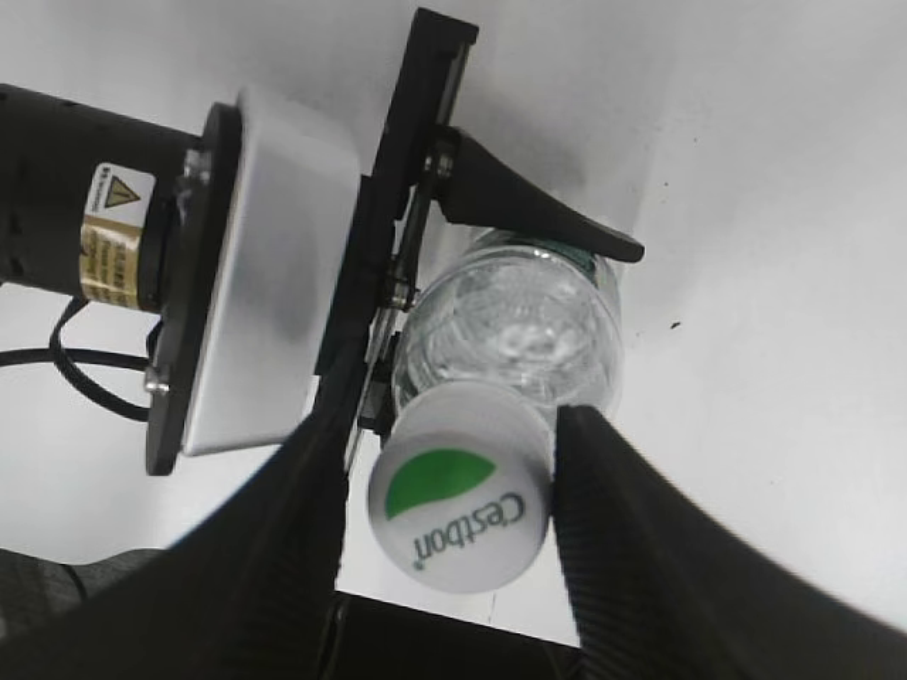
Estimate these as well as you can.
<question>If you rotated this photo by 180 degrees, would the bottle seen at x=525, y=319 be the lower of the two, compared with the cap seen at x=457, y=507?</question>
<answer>Yes.</answer>
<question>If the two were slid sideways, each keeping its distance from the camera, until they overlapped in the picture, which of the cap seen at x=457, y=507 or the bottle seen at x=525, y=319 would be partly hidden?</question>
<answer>The bottle.</answer>
